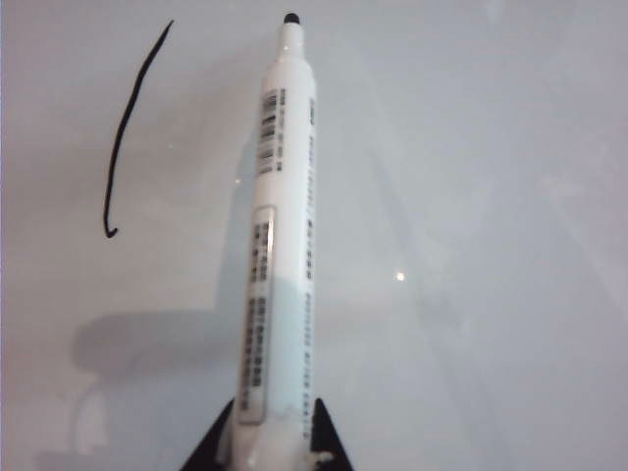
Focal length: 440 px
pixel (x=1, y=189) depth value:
21.5 cm
